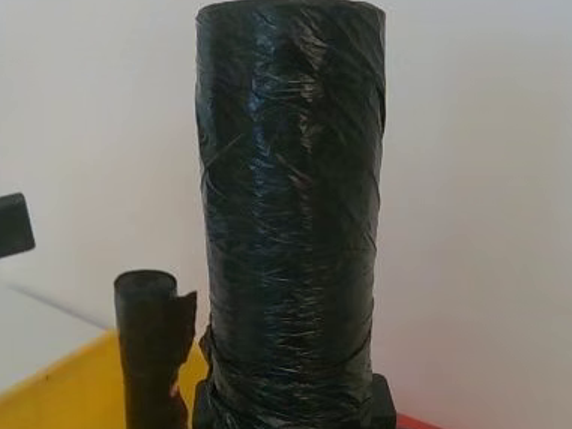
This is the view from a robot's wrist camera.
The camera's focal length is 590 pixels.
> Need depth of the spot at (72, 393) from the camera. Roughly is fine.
It's roughly 48 centimeters from the lens.
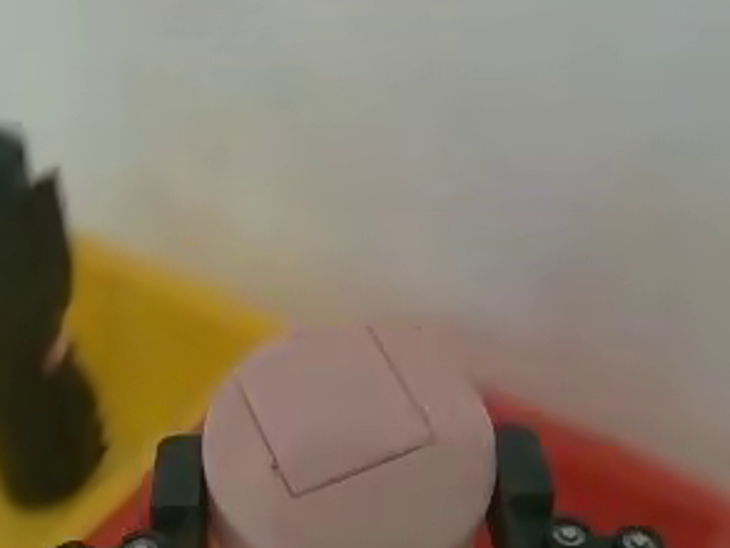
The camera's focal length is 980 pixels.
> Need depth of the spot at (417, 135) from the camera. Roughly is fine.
It's roughly 37 centimeters from the lens.
